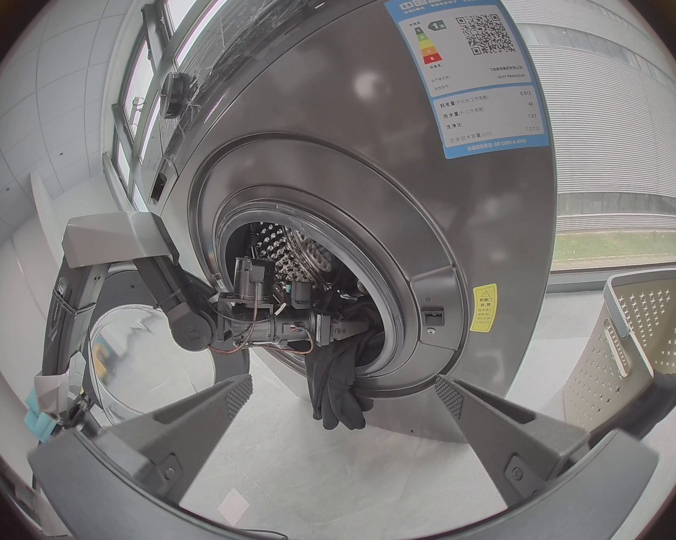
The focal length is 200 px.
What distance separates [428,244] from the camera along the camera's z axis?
14.2cm

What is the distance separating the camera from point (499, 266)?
0.389ft

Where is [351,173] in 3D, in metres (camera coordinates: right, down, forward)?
(0.010, -0.072, 0.138)

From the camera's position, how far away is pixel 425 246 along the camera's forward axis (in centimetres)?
14.5

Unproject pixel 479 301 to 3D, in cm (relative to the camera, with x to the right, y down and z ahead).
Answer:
(11.7, 2.6, 14.0)

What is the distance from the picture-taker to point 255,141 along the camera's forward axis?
0.152 meters

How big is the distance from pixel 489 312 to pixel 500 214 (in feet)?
0.278

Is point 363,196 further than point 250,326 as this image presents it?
No

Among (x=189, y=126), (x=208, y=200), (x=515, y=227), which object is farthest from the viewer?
(x=208, y=200)

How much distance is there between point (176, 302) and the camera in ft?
0.631

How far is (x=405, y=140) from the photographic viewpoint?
0.106 metres

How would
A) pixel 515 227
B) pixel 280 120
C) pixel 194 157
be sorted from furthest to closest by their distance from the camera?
pixel 194 157 → pixel 280 120 → pixel 515 227

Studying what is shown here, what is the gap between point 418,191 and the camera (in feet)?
0.398

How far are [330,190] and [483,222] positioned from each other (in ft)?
0.385

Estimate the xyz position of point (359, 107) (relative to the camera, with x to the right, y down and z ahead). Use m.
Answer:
(0.013, -0.104, 0.104)

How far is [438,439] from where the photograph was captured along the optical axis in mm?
357

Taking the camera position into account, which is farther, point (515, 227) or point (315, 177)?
point (315, 177)

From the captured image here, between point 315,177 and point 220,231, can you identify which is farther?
point 220,231

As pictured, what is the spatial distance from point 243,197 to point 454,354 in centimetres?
29.9

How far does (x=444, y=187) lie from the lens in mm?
111

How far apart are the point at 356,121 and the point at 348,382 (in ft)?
1.174

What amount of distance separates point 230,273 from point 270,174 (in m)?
0.222

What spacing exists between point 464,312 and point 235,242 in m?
0.318
